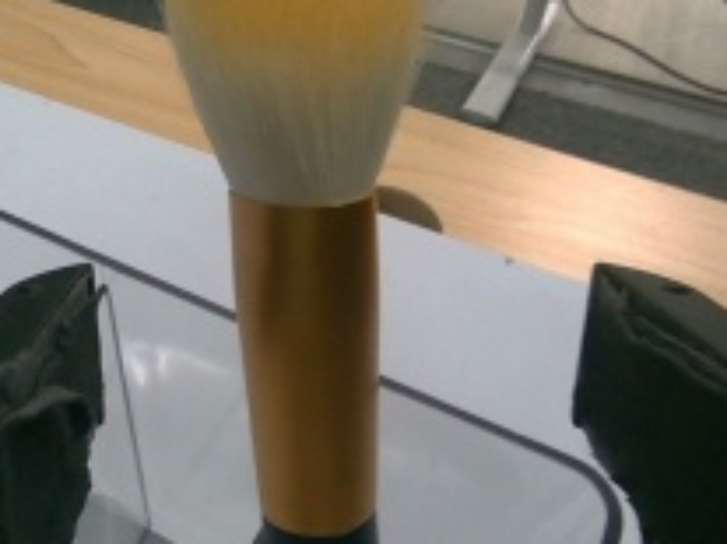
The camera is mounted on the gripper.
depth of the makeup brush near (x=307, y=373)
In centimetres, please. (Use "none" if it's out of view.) approx. 9.4 cm
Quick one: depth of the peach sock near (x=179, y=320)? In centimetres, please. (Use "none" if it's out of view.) none
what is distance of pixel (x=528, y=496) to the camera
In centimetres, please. approx. 11.4 cm
